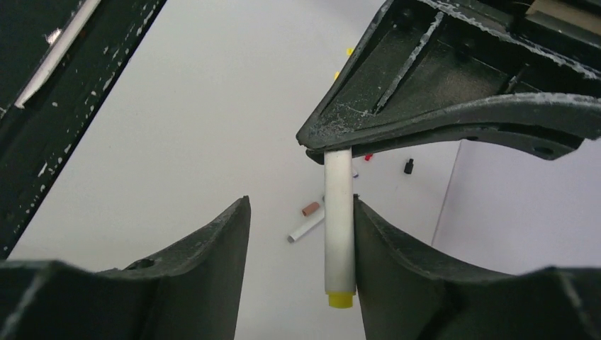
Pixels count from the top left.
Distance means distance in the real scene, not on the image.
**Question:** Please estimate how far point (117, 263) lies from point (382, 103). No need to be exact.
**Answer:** 38 cm

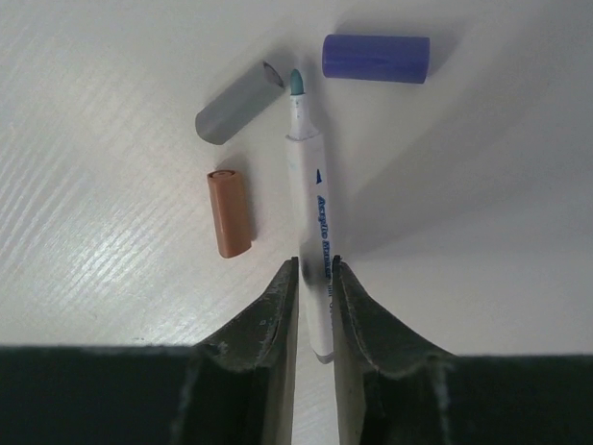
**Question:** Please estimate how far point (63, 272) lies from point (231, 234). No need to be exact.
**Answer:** 9 cm

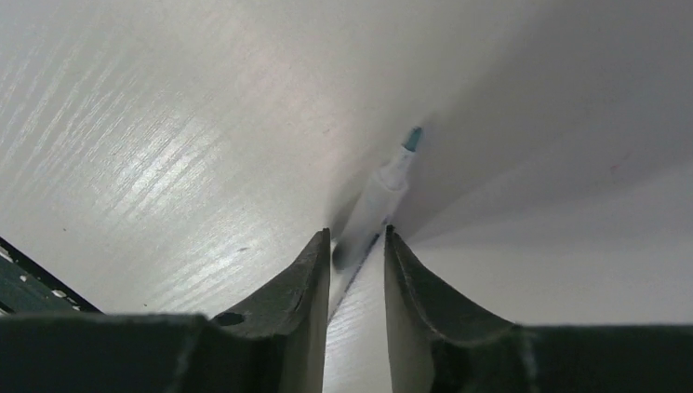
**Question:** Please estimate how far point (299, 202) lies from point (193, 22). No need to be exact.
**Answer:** 7 cm

